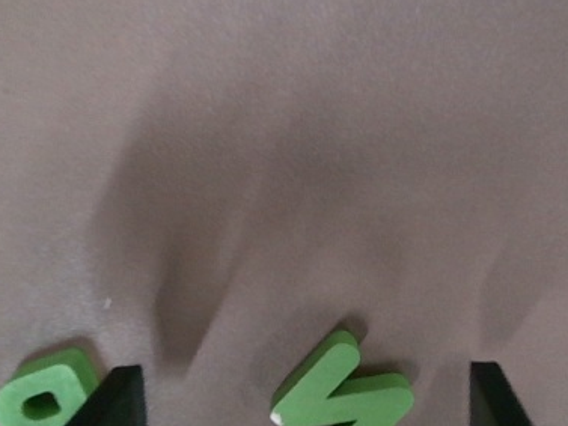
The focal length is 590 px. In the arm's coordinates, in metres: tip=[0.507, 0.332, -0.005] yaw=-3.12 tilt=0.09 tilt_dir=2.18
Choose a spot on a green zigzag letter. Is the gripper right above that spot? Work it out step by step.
Green zigzag letter: pixel (347, 399)
Going straight down, the gripper lands at: (306, 377)
Offset right in the picture ≈ 0.011 m
Offset up in the picture ≈ -0.004 m
Picture right, in the arm's axes = (cos(yaw), sin(yaw)) = (cos(-3.12), sin(-3.12)) = (-1.000, -0.022)
Picture up, in the arm's axes = (-sin(yaw), cos(yaw)) = (0.022, -1.000)
Move = offset right * picture right + offset up * picture up = 0.011 * (-1.000, -0.022) + (-0.004) * (0.022, -1.000) = (-0.011, 0.004) m
New position = tip + move = (0.507, 0.332) + (-0.011, 0.004) = (0.496, 0.336) m
Length of the move = sqrt((-0.011)^2 + 0.004^2) = 0.012 m
Lined up (within 0.02 m)? 0.012 < 0.02, so yes
